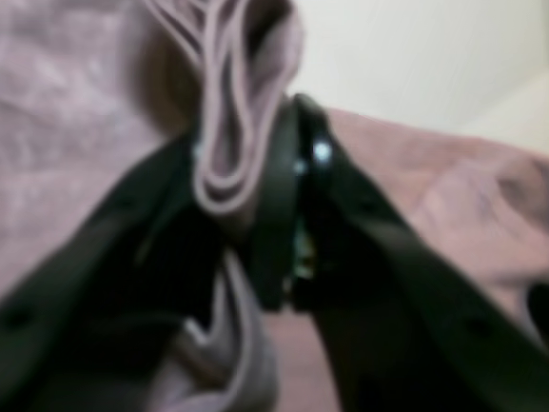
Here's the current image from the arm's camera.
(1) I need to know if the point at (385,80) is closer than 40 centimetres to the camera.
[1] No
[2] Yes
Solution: [2] Yes
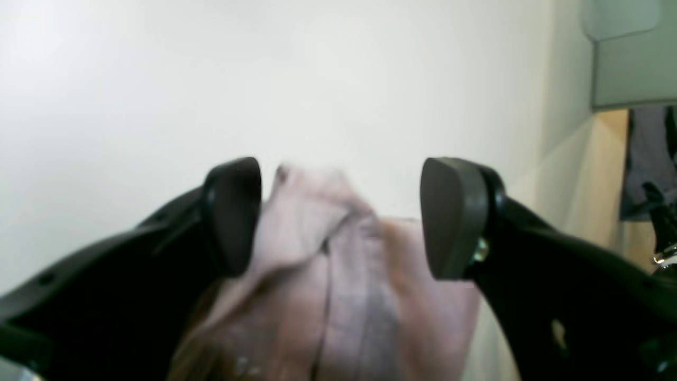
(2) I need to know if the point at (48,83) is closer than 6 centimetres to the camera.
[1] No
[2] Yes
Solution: [1] No
